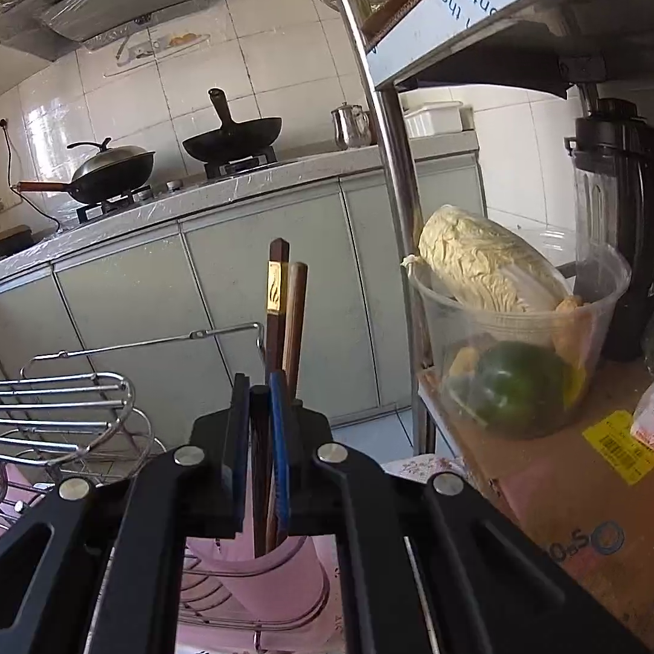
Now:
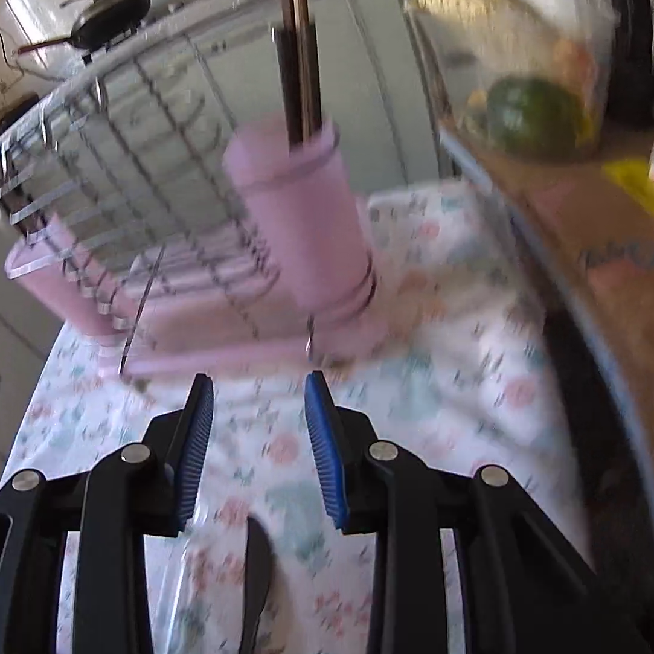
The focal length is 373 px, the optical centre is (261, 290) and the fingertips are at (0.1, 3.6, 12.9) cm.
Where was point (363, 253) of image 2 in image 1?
[320, 578]
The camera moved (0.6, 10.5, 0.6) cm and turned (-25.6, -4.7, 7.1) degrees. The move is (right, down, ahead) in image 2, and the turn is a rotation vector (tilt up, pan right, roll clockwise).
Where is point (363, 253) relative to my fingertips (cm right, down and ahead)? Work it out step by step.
Same point in image 1: (320, 578)
Lens distortion: too large to triangulate
Estimated depth ≈ 22.2 cm
Right of the camera ≈ 6.3 cm
Down from the camera ≈ -2.3 cm
Offset = (right, down, depth) − fingertips = (6.3, -2.3, 22.2) − (0.1, 3.6, 12.9) = (6.2, -5.9, 9.3) cm
Between the fingers? no
